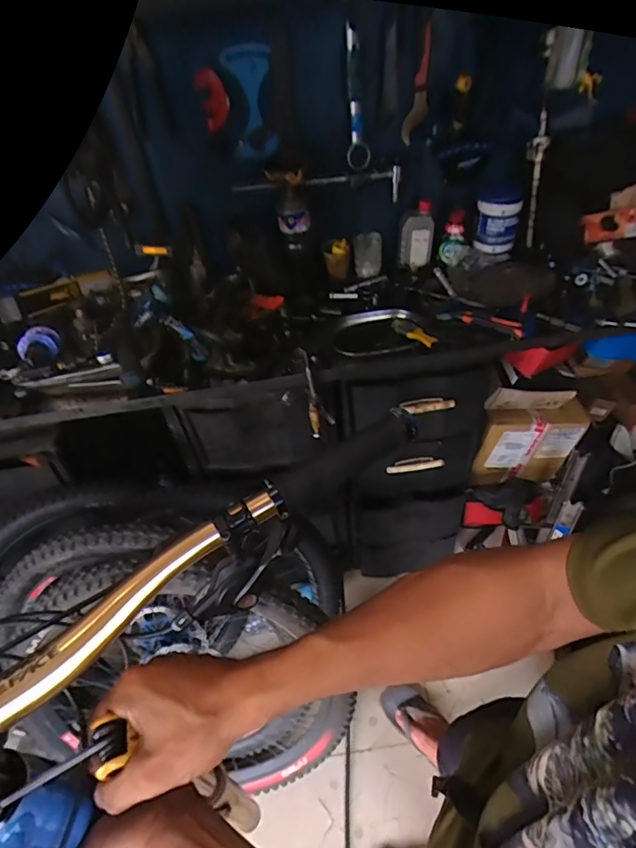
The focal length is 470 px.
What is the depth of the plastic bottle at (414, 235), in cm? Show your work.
Edges: (420, 199), (413, 272)
Physical span across the line of sight ≈ 18.3 cm
Span in the image = √((420 - 413)² + (272 - 199)²) = 73 px
Depth = focal length × physical span / span in the image = 470 × 18.3 / 73 = 117.8 cm
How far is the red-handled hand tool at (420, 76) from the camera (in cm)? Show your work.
Edges: (431, 23), (404, 144)
Physical span across the line of sight ≈ 26.4 cm
Span in the image = √((431 - 404)² + (144 - 23)²) = 124 px
Depth = focal length × physical span / span in the image = 470 × 26.4 / 124 = 100.1 cm
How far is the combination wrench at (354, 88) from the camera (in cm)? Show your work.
Edges: (354, 27), (356, 172)
Physical span across the line of sight ≈ 30.6 cm
Span in the image = √((356 - 354)² + (172 - 27)²) = 145 px
Depth = focal length × physical span / span in the image = 470 × 30.6 / 145 = 99.2 cm
